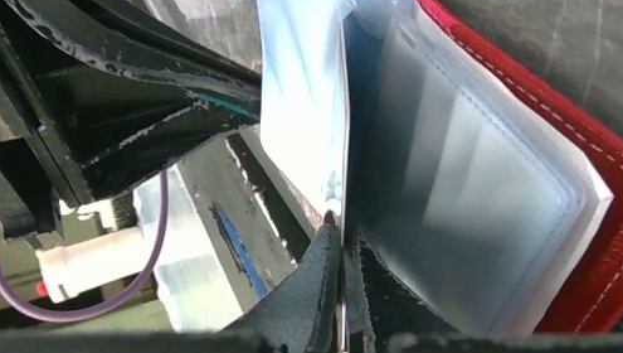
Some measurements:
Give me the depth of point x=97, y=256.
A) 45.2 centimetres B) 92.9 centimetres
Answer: B
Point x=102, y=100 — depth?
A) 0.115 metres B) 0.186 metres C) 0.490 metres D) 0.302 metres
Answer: B
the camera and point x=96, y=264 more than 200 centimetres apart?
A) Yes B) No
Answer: B
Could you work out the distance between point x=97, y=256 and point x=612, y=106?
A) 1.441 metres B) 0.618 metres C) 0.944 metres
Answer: C
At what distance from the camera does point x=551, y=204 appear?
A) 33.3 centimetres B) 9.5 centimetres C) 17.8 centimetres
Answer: B
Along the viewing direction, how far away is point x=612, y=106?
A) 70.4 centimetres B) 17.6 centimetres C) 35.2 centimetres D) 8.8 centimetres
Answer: D
